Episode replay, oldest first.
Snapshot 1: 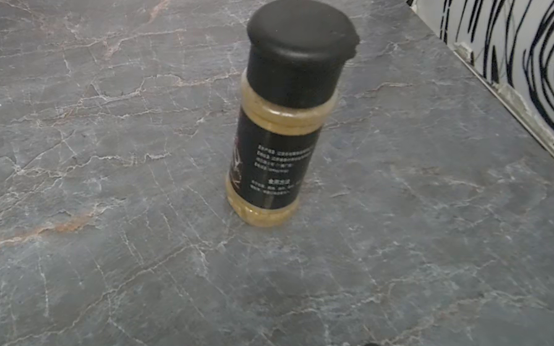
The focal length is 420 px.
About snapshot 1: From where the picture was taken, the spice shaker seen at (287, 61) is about 16.2 cm away.
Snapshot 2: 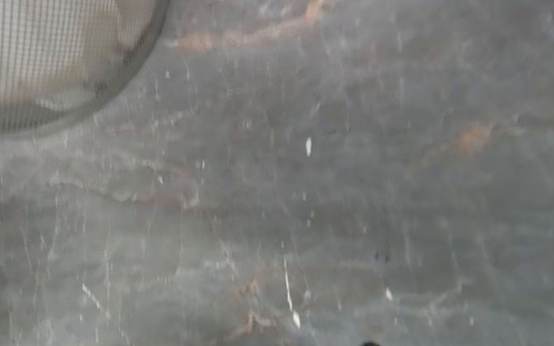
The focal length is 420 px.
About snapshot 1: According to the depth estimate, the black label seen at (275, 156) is 19.7 cm from the camera.
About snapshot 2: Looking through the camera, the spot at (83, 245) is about 23.8 cm away.
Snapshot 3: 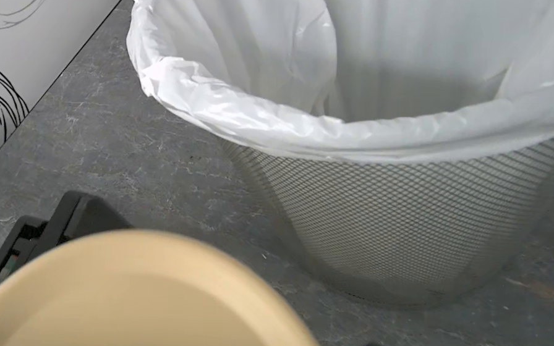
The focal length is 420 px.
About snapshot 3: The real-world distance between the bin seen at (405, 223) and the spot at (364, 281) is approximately 12.3 cm.
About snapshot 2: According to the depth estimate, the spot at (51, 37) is 17.2 cm from the camera.
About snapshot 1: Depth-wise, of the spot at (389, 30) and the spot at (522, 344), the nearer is the spot at (522, 344).
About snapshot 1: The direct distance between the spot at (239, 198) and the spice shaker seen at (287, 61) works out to 8.7 cm.
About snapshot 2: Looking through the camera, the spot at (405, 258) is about 25.5 cm away.
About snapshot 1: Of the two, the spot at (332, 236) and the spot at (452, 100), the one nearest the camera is the spot at (332, 236).
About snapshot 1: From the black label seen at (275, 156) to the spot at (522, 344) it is 12.8 cm.
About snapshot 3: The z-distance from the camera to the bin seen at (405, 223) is 25.4 cm.
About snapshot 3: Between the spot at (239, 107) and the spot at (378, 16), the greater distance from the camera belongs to the spot at (378, 16).
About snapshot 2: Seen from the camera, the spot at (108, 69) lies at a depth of 23.3 cm.
